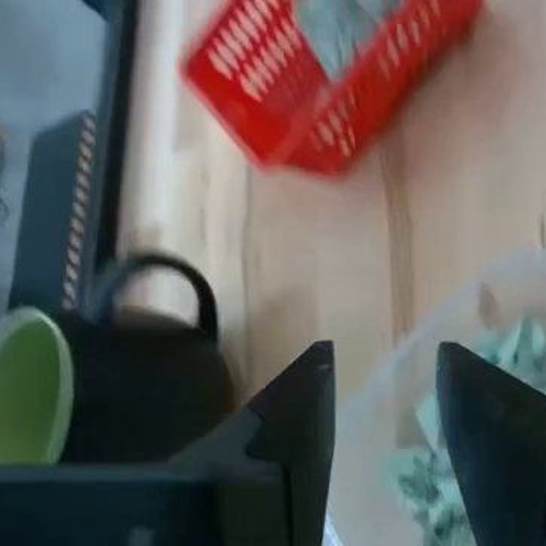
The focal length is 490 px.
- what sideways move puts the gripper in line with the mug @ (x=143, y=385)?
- left by 4.0 inches
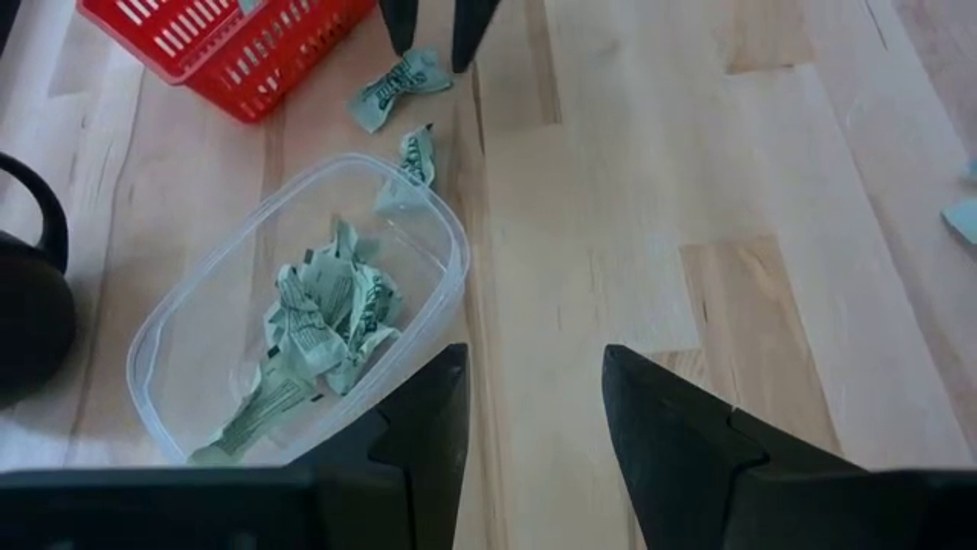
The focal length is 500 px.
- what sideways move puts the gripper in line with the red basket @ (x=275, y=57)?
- left by 5.3 inches
